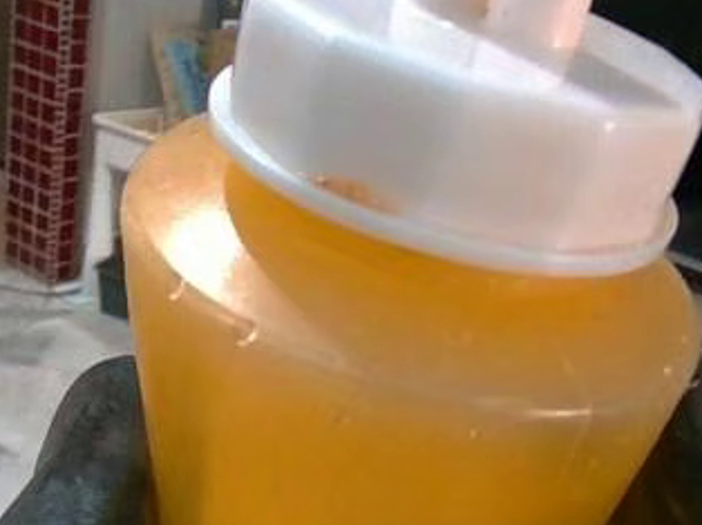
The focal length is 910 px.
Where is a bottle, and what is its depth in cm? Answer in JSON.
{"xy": [412, 309], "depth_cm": 6.0}
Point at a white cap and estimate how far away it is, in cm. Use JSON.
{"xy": [513, 135], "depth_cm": 5.6}
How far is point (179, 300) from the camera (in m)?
0.061
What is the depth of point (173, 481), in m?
0.068
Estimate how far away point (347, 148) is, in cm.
5.8
